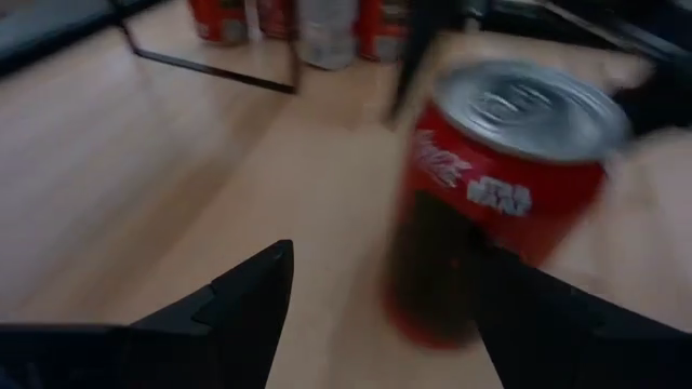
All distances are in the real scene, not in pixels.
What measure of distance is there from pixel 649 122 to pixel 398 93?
100 millimetres

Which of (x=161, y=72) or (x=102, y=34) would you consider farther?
(x=102, y=34)

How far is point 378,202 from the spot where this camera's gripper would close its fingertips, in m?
0.132

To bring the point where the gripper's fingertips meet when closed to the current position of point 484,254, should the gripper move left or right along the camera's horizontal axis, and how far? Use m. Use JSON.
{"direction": "right", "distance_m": 0.026}

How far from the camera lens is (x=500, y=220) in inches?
4.10

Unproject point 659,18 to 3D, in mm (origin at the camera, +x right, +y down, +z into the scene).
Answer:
(116, -67, 129)

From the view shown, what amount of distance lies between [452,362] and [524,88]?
0.422 ft

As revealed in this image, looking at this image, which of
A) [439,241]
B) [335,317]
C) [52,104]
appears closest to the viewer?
[439,241]

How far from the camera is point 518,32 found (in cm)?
44.3

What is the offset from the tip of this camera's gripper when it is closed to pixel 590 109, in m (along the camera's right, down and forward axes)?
(0.067, -0.047, 0.000)

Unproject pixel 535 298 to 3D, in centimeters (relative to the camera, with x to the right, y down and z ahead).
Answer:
(3.8, 2.1, 7.1)

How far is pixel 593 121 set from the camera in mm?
106

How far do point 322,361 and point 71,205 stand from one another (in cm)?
19.6

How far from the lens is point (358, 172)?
0.260m

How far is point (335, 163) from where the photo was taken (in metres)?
0.266

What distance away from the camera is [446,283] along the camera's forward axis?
0.444 feet

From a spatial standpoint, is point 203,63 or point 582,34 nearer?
point 203,63

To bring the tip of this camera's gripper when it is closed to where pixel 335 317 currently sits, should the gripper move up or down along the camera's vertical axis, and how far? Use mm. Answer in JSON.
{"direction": "down", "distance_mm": 43}

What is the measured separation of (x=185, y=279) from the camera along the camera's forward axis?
0.195 metres

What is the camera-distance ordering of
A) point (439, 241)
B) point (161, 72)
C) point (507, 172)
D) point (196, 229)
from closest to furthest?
point (507, 172) < point (439, 241) < point (196, 229) < point (161, 72)

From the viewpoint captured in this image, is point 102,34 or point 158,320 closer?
point 158,320

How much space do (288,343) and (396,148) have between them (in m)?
0.169

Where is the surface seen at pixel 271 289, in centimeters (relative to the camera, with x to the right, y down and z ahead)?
(-1.8, 2.2, 8.4)

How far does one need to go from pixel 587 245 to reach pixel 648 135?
0.111 metres

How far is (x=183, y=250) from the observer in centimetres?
20.9

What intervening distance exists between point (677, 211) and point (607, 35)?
0.596 ft

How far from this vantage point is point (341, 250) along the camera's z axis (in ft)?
0.696
